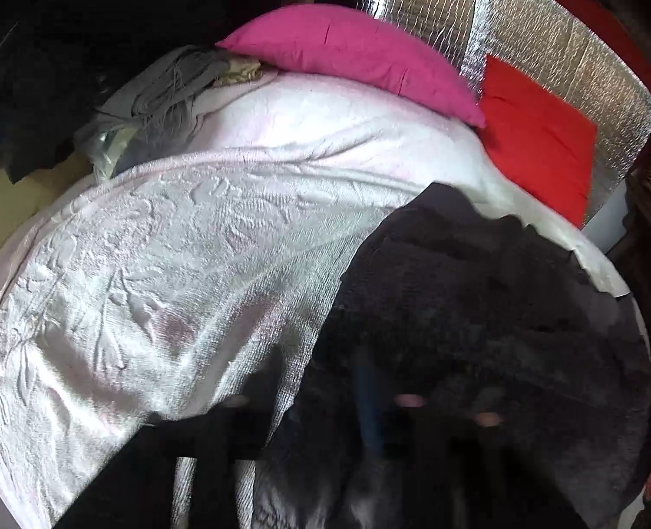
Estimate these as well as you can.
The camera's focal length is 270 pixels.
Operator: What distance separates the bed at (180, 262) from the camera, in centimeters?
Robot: ~19.4 cm
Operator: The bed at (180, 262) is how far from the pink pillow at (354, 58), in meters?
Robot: ~0.330 m
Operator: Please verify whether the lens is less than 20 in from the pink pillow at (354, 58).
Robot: yep
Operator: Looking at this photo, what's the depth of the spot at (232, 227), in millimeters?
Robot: ~227 mm
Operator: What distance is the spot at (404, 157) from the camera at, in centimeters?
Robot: ~32.7 cm
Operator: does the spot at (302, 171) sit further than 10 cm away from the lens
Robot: yep
